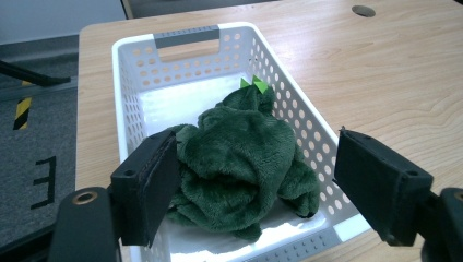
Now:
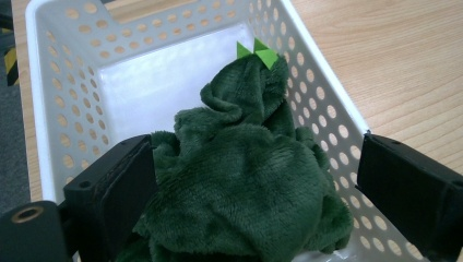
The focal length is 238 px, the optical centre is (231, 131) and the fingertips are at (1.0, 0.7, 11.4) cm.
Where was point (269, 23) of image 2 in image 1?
[262, 68]
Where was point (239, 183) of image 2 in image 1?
[246, 133]
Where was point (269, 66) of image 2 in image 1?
[262, 91]
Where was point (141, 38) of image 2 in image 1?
[173, 75]
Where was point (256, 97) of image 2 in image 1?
[253, 107]
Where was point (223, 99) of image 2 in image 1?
[231, 107]
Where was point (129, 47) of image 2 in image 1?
[164, 80]
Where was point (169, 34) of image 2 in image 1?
[192, 74]
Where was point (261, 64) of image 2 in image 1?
[257, 90]
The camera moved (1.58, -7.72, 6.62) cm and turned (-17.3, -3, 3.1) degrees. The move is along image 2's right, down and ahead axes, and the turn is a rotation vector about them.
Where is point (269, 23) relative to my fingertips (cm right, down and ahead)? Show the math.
In image 1: (262, 68)
Lens distortion: small
Without the rotation = (262, 68) rotated by (17.3, 3, -3.1) degrees = (274, -22)
Shift in y = -22 - 23 = -45 px
Pixels from centre = -22 - 131 = -153 px
Depth = (focal length · move down - pixels from centre · move ahead) / shift = (238 · (-7.72) - (-153) · 6.62) / (-45) = (-1837.36 - (-1012.86)) / (-45) = -824.5 / (-45) = 18.3 cm
Right of the camera = (x - centre x) · depth / focal length = (269 - 231) · 18.3 / 238 = 2.9 cm
Down from the camera = (y - centre y) · depth / focal length = (23 - 131) · 18.3 / 238 = -8.3 cm
Offset = (right, down, depth) - fingertips = (2.9, -8.3, 18.3) - (1.0, 0.7, 11.4) = (1.9, -9.0, 6.9) cm
Between the fingers? no
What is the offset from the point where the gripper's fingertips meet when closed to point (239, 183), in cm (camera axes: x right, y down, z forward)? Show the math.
In image 1: (246, 133)
Lens distortion: small
Without the rotation = (246, 133) rotated by (17.3, 3, -3.1) degrees = (258, 58)
Shift in y = 58 - 183 = -125 px
Pixels from centre = 58 - 131 = -73 px
Depth = (focal length · move down - pixels from centre · move ahead) / shift = (238 · (-7.72) - (-73) · 6.62) / (-125) = (-1837.36 - (-483.26)) / (-125) = -1354.1 / (-125) = 10.8 cm
Right of the camera = (x - centre x) · depth / focal length = (239 - 231) · 10.8 / 238 = 0.4 cm
Down from the camera = (y - centre y) · depth / focal length = (183 - 131) · 10.8 / 238 = 2.4 cm
Offset = (right, down, depth) - fingertips = (0.4, 2.4, 10.8) - (1.0, 0.7, 11.4) = (-0.6, 1.7, -0.6) cm
Between the fingers? maybe
